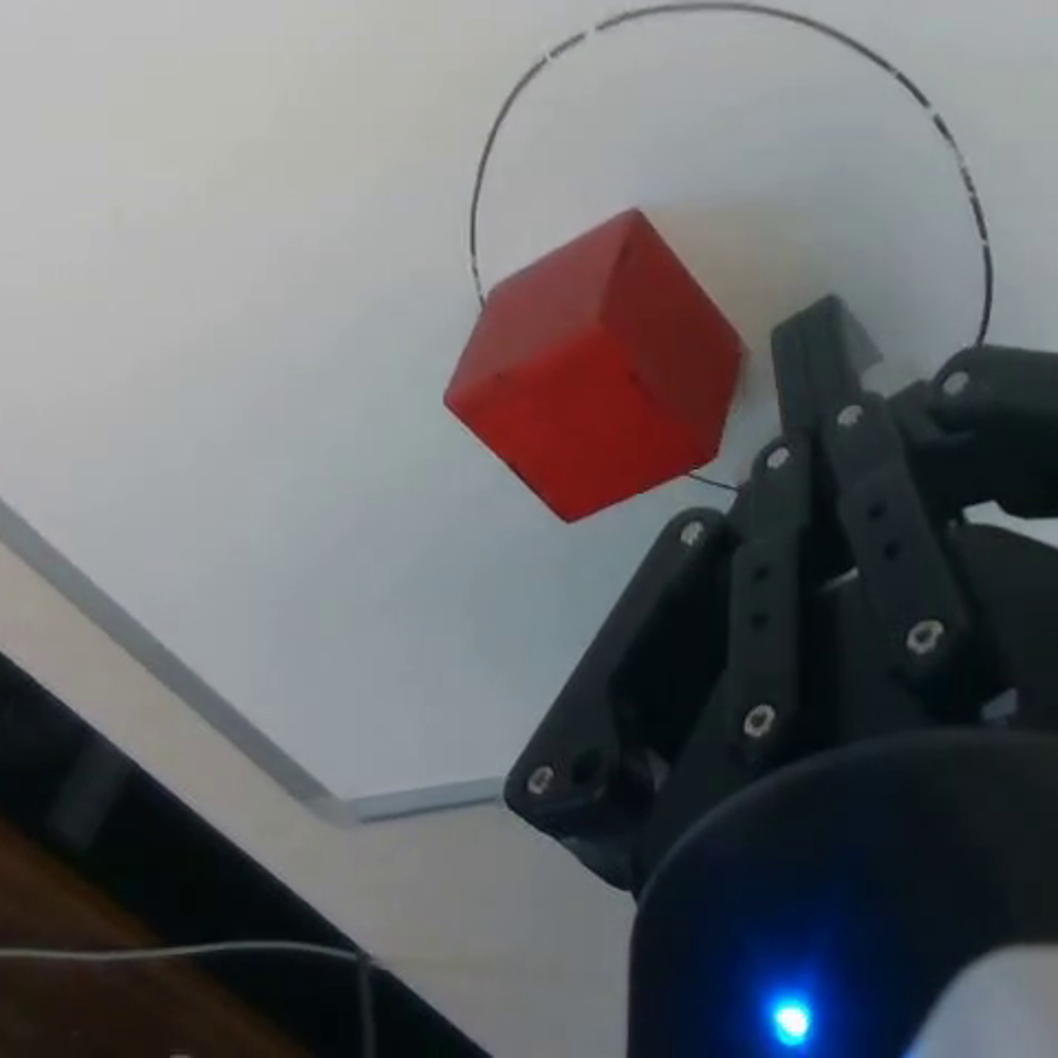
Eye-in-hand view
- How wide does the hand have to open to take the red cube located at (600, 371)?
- around 0.067 meters
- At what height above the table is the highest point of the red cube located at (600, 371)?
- around 0.056 meters
